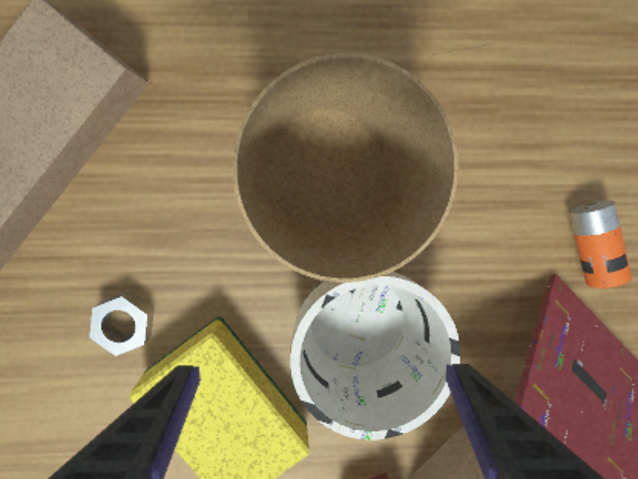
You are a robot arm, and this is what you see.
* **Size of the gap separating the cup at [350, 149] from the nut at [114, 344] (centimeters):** 10
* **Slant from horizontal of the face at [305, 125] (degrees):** 1
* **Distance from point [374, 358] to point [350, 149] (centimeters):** 13
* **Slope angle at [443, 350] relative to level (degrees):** 87
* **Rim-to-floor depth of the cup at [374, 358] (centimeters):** 6
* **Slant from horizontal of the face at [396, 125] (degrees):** 84
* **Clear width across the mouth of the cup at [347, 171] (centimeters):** 9
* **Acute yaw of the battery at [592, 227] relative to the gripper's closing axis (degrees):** 72
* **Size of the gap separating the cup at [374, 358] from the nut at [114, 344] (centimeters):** 9
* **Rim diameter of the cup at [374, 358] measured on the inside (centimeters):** 8
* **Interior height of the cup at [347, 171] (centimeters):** 10
